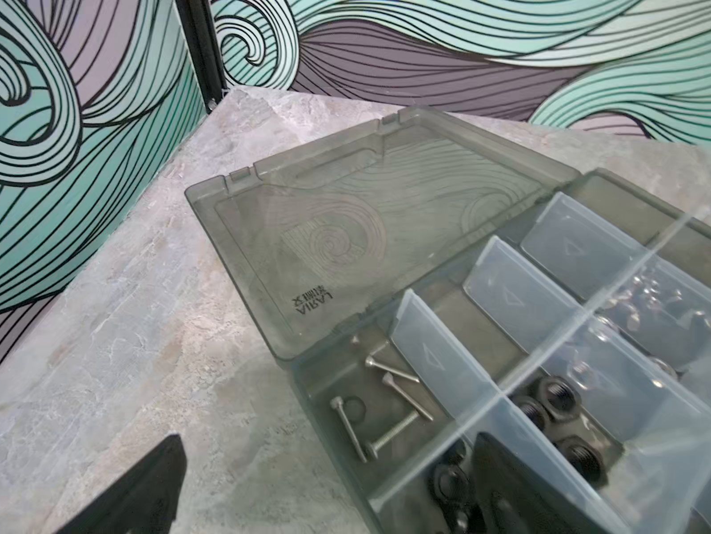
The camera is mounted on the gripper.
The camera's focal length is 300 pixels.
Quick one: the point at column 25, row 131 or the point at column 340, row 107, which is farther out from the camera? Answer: Of the point at column 340, row 107 and the point at column 25, row 131, the camera is farther from the point at column 340, row 107.
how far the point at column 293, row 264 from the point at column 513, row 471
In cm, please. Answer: The point at column 513, row 471 lies at a distance from the point at column 293, row 264 of about 17.9 centimetres.
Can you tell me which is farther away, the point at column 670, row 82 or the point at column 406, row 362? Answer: Of the point at column 670, row 82 and the point at column 406, row 362, the one sitting further away is the point at column 670, row 82.
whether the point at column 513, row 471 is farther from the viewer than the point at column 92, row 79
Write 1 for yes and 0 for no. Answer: 0
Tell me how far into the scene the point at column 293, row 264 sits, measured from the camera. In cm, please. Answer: From the lens, the point at column 293, row 264 is about 22.7 centimetres away.
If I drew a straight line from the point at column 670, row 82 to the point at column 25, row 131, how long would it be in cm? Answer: From the point at column 670, row 82 to the point at column 25, row 131 it is 64.9 centimetres.
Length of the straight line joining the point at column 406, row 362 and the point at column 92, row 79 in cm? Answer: Measured in 3D, the distance from the point at column 406, row 362 to the point at column 92, row 79 is 36.4 centimetres.
